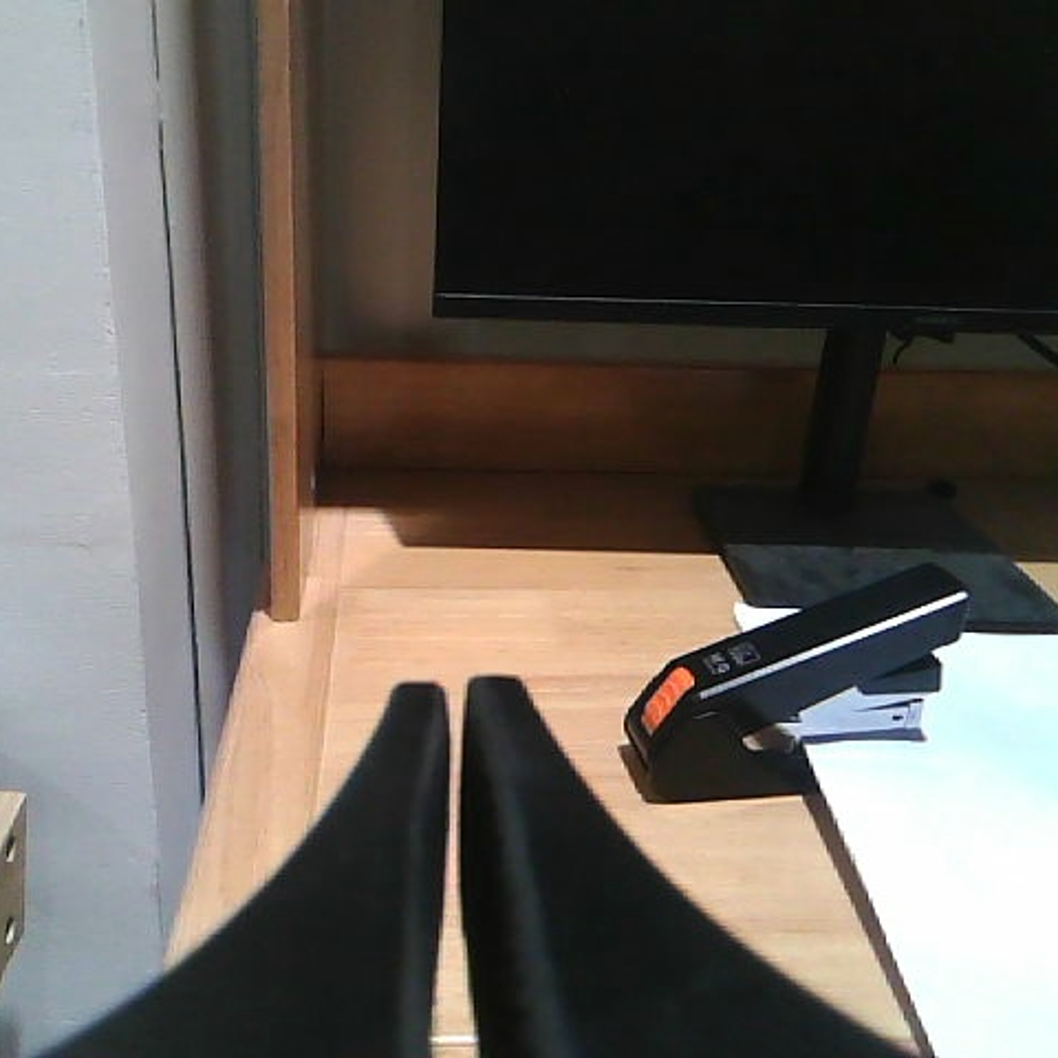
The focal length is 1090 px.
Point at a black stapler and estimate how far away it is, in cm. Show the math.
Pixel: (724, 721)
Edges: (640, 762), (930, 652)
Size in the image = √((930 - 640)² + (762 - 652)²) = 310 px
True size ≈ 12.9 cm
Depth = focal length × true size / size in the image = 1090 × 12.9 / 310 = 45.4 cm
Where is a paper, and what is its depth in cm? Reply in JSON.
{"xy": [1017, 838], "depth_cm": 42.8}
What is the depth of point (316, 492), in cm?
73.4
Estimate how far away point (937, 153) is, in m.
0.55
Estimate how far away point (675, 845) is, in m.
0.42
